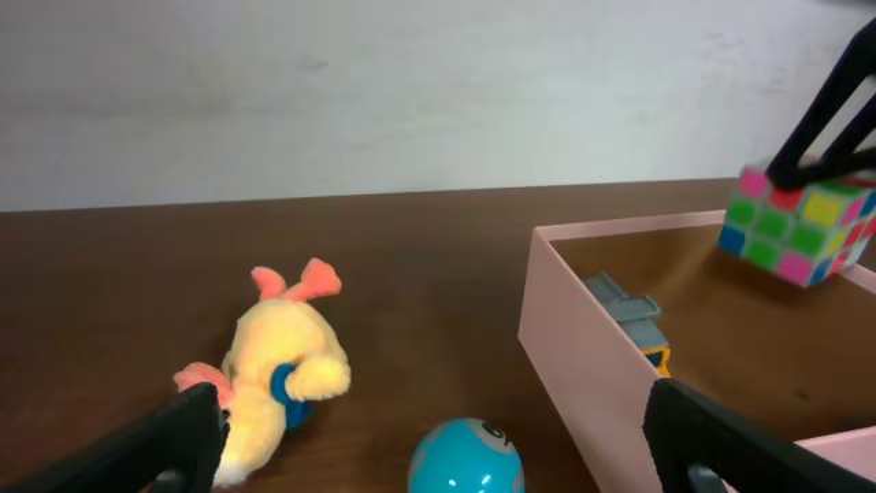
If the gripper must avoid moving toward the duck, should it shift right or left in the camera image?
right

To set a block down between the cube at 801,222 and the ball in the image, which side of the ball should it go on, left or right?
right

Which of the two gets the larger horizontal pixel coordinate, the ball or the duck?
the ball

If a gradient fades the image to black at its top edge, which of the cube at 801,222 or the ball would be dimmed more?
the cube

